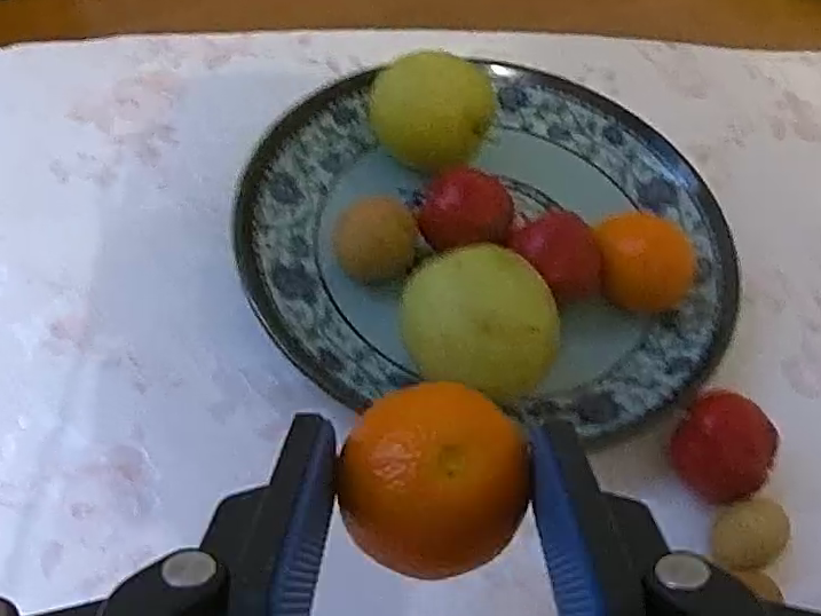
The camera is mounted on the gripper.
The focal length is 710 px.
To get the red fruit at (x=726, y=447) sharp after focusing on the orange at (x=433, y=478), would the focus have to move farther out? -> Yes.
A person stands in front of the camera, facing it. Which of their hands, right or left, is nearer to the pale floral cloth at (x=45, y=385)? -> Right.
